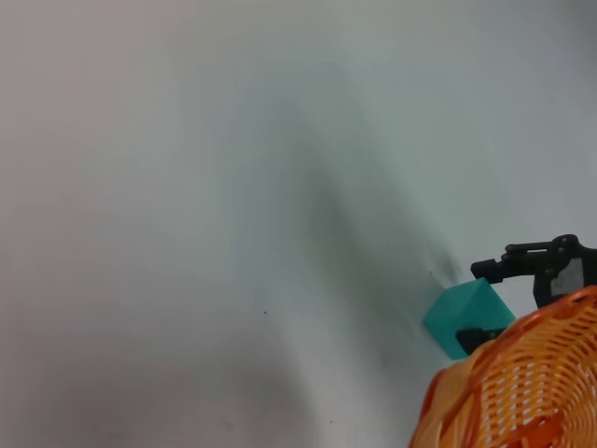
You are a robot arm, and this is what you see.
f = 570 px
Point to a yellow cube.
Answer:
I don't see the yellow cube anywhere in the frame.
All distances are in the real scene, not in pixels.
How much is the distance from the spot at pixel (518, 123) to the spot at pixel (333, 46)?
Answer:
~15.8 centimetres
